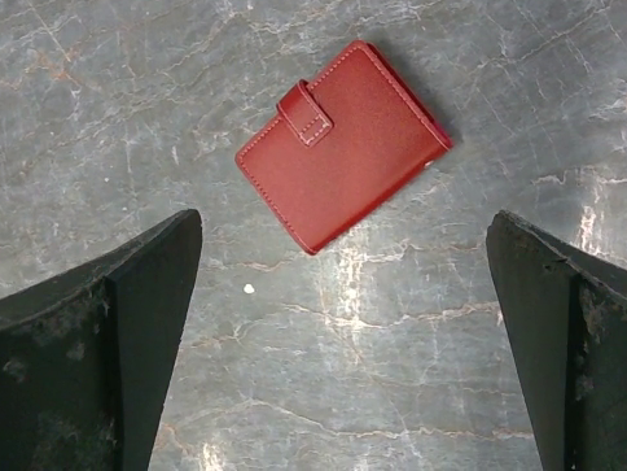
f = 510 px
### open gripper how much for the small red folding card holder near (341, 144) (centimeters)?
~11 centimeters

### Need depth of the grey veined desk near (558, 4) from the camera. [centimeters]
~26 centimeters

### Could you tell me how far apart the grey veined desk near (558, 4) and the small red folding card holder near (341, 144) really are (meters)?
~0.13 meters

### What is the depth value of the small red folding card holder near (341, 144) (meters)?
~0.28 meters

